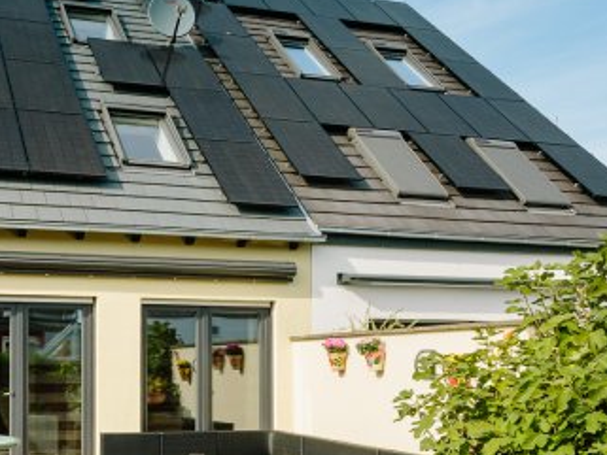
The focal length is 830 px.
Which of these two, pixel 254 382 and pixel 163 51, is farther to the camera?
pixel 163 51

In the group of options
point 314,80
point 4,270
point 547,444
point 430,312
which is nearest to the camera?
point 547,444

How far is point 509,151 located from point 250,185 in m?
4.96

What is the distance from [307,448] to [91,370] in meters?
2.67

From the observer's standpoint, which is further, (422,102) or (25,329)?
(422,102)

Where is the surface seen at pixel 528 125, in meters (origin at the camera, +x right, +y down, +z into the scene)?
(3.69, -1.70, 14.72)

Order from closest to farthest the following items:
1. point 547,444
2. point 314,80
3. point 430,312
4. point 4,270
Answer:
point 547,444
point 4,270
point 430,312
point 314,80

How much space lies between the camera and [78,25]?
42.5ft

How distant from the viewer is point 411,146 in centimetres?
1309

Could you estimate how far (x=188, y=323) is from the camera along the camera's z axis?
10226 mm

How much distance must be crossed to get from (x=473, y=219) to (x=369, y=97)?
288 centimetres

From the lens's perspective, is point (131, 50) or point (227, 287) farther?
point (131, 50)

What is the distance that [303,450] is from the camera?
9.30 meters

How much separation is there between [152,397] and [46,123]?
12.2 ft

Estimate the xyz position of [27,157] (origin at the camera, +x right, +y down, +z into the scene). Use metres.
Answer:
(-3.30, -0.85, 9.56)

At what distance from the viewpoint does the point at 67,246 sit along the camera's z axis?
9434 millimetres

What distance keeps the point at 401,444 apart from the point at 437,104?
7280 mm

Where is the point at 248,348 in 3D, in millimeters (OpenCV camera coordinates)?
(-712, 1546, 10554)

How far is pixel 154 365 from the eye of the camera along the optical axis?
998 centimetres

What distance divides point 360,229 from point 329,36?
5357mm

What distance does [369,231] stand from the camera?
11.1 metres

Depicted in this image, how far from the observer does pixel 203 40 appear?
44.3ft

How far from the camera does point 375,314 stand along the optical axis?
36.5 ft
